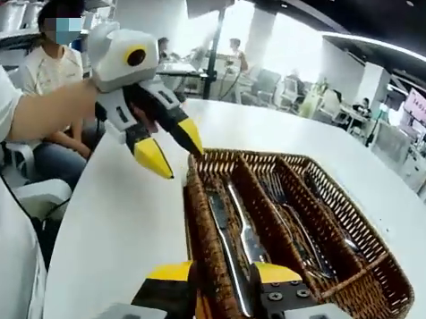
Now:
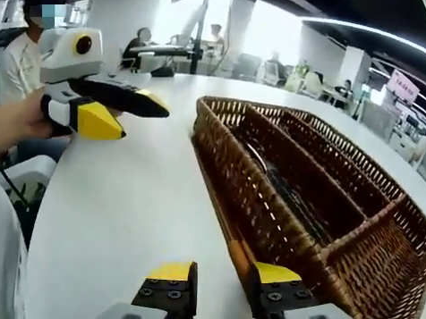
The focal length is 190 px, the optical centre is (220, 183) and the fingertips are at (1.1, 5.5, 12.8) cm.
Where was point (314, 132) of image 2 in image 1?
[303, 185]
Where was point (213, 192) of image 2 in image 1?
[190, 248]
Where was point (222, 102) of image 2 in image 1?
[215, 153]
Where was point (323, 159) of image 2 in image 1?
[309, 213]
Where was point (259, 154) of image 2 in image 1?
[242, 209]
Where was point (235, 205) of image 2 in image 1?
[205, 266]
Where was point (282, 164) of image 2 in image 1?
[260, 224]
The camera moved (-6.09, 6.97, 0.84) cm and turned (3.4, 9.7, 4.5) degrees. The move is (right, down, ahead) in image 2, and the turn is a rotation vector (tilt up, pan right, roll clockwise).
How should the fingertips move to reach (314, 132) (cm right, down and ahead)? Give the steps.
Same point in image 1: (303, 185)
Lens distortion: too large to triangulate
Depth ≈ 26.1 cm
Right of the camera ≈ 14.6 cm
Down from the camera ≈ -7.9 cm
From the fingertips = (right, down, depth) - fingertips = (14.6, -7.9, 26.1) - (1.1, 5.5, 12.8) = (13.5, -13.4, 13.3) cm
Is that point where the fingertips would close? no
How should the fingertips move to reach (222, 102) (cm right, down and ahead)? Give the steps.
Same point in image 1: (215, 153)
Lens distortion: too large to triangulate
Depth ≈ 27.0 cm
Right of the camera ≈ 0.4 cm
Down from the camera ≈ -12.3 cm
From the fingertips = (right, down, depth) - fingertips = (0.4, -12.3, 27.0) - (1.1, 5.5, 12.8) = (-0.7, -17.8, 14.2) cm
Is that point where the fingertips would close? no
